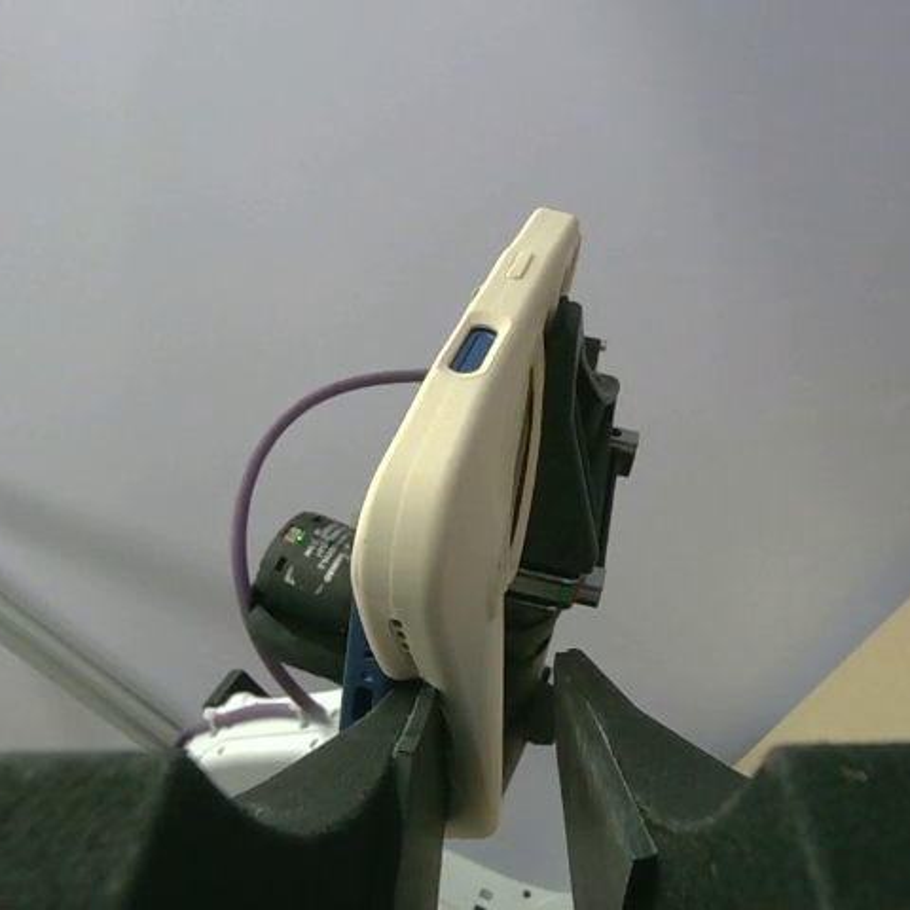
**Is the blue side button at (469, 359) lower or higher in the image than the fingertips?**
Higher

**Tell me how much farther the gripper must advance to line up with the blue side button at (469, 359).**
2.4 cm

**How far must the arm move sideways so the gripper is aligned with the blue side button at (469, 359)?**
Left 0.6 cm

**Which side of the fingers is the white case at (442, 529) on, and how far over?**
Left 0.8 cm

